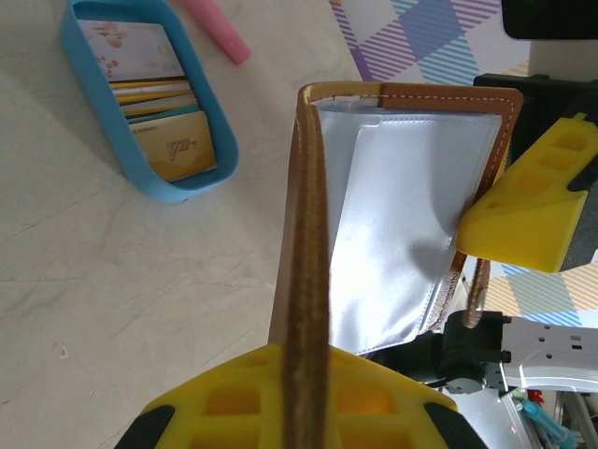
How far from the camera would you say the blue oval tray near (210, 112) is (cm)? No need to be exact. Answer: roughly 36 centimetres
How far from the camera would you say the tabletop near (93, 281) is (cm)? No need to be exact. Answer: roughly 28 centimetres
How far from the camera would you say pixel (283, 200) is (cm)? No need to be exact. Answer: roughly 44 centimetres
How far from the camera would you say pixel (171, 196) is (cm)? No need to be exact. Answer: roughly 32 centimetres
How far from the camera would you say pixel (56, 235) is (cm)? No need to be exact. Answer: roughly 27 centimetres
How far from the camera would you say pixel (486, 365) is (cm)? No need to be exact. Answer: roughly 40 centimetres
